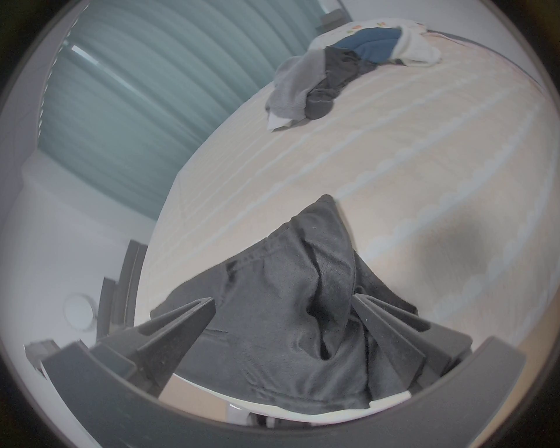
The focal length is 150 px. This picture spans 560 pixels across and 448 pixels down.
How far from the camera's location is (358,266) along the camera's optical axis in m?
0.125

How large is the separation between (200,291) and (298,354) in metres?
0.196

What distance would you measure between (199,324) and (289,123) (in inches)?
14.27

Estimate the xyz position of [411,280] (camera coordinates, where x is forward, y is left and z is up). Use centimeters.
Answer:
(9.7, -11.0, -4.7)

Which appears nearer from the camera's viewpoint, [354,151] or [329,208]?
[329,208]

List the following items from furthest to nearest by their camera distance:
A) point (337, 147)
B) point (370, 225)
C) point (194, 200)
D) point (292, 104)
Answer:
1. point (194, 200)
2. point (292, 104)
3. point (337, 147)
4. point (370, 225)

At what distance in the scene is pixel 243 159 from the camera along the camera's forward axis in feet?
1.243

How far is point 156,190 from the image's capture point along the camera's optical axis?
164.4 centimetres

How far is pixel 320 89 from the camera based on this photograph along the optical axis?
24.9 centimetres

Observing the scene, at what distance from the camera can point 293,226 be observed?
174 mm

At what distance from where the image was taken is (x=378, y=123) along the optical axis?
174 millimetres

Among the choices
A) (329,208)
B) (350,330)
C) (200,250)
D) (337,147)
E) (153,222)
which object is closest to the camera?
(350,330)

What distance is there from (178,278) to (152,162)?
1796 mm

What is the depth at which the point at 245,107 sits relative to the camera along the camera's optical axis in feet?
2.559

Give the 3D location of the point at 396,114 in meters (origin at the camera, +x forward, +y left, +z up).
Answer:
(0.160, -0.178, 0.167)

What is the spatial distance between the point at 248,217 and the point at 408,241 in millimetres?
226

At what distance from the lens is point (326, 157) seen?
20.8cm

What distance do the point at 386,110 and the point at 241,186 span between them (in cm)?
30.9

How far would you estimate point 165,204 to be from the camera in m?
1.012

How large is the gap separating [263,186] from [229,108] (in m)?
1.409

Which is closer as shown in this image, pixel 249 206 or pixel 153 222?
pixel 249 206

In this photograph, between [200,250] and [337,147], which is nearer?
[337,147]

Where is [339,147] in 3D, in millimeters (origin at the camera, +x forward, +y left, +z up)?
(201, -88, 114)
